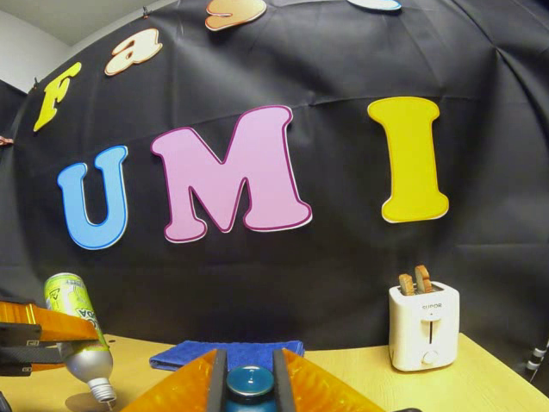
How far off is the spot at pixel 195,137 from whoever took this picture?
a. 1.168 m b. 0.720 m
b

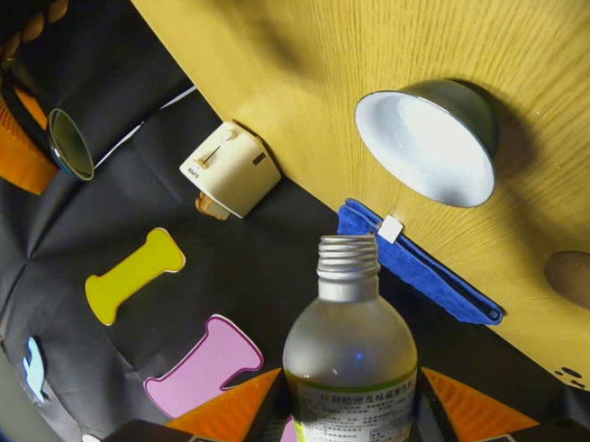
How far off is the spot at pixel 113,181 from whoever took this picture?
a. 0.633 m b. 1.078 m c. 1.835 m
a

